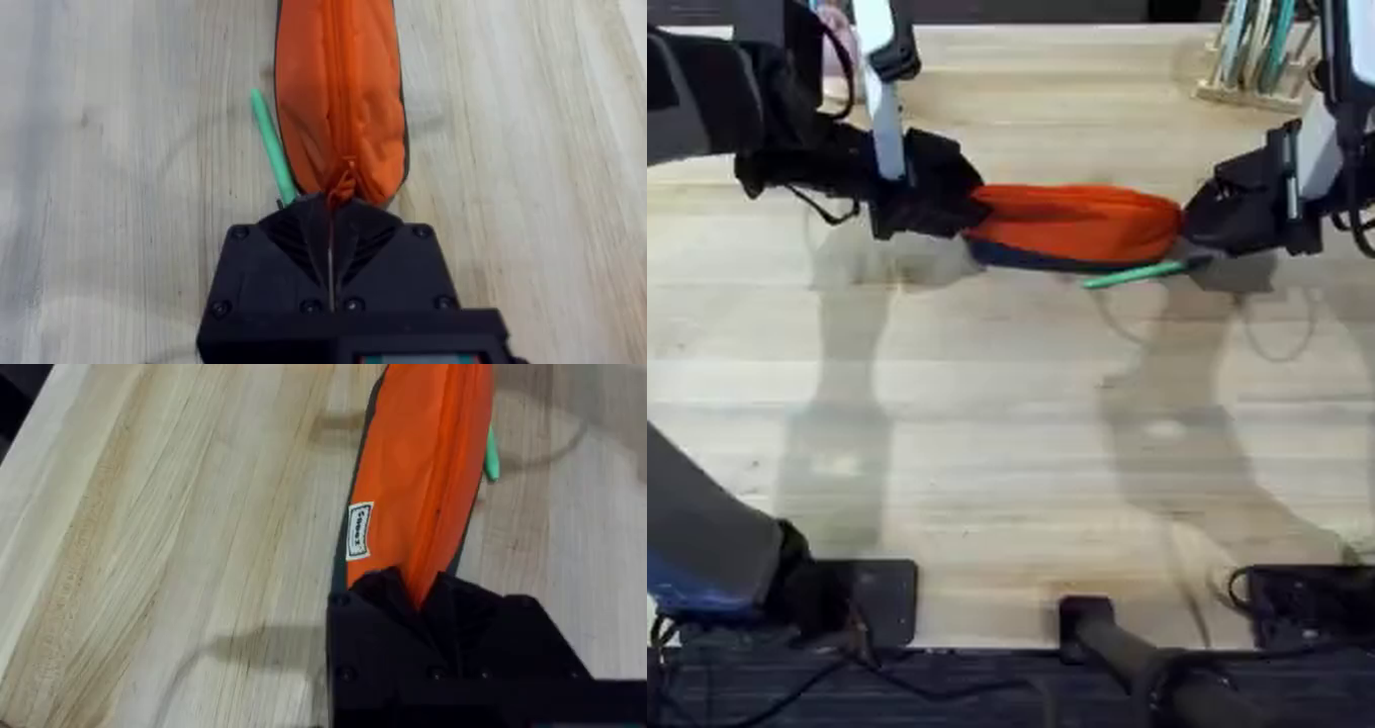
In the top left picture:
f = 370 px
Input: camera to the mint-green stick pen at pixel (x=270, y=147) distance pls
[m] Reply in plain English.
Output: The mint-green stick pen at pixel (x=270, y=147) is at a depth of 0.254 m.
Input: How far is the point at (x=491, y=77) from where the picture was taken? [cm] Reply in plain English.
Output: The camera sees the point at (x=491, y=77) at a depth of 29.5 cm.
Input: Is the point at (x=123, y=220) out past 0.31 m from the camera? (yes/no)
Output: no
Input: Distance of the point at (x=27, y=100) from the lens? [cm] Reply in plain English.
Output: The point at (x=27, y=100) lies at roughly 25.1 cm from the camera.
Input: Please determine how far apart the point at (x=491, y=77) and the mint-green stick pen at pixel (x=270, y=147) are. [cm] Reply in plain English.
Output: As the crow flies, the point at (x=491, y=77) to the mint-green stick pen at pixel (x=270, y=147) is 18.5 cm.
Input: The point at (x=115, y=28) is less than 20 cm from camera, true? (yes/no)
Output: no
